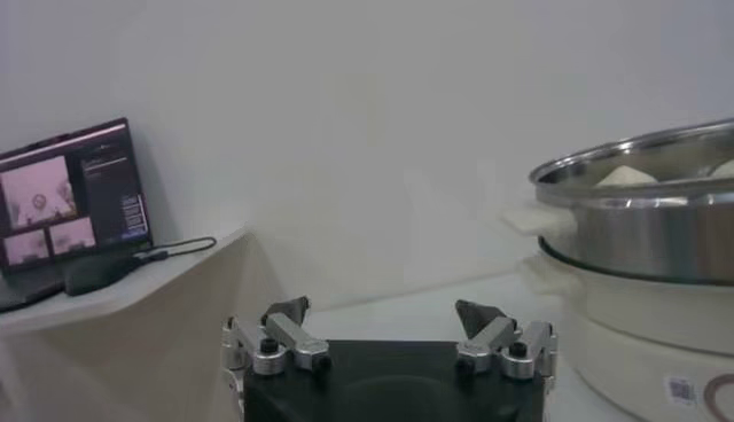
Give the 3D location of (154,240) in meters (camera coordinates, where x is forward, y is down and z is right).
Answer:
(0.759, 0.056, -0.435)

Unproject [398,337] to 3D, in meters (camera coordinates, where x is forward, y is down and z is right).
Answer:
(0.582, 0.193, 0.046)

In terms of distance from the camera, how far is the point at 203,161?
0.722 m

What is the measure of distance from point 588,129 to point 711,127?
0.223 m

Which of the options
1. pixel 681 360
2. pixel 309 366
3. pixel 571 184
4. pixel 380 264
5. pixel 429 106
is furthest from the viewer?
pixel 380 264

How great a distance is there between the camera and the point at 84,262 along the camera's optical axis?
1.711 ft

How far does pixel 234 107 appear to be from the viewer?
0.696m

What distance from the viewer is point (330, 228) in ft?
2.363

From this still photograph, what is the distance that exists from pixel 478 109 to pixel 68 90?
782 mm

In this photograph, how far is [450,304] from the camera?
25.11 inches

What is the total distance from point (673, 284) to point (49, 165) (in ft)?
3.205

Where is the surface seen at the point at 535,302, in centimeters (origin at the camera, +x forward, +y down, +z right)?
(57.7, 13.7, 25.5)

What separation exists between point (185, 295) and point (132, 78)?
1.432ft

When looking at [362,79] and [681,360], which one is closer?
[681,360]

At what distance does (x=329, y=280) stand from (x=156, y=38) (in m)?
0.554

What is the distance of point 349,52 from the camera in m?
0.657

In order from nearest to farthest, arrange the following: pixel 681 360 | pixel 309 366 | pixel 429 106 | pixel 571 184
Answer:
pixel 309 366, pixel 681 360, pixel 571 184, pixel 429 106

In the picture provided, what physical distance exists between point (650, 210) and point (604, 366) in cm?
16.4

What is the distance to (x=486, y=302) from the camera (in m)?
0.616

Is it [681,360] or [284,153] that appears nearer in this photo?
[681,360]

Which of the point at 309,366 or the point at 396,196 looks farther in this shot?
the point at 396,196

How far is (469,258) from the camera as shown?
0.701m

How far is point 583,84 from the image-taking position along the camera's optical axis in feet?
2.055
